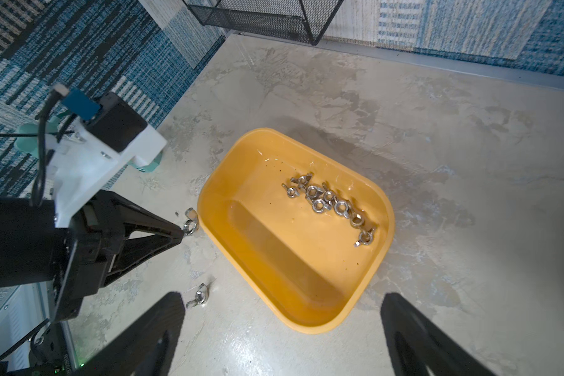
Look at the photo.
the loose wing nut at (199, 295) offset left or right of the gripper (inches): 5 to the left
the loose wing nut at (199, 295) axial distance ahead of gripper (inches): 6
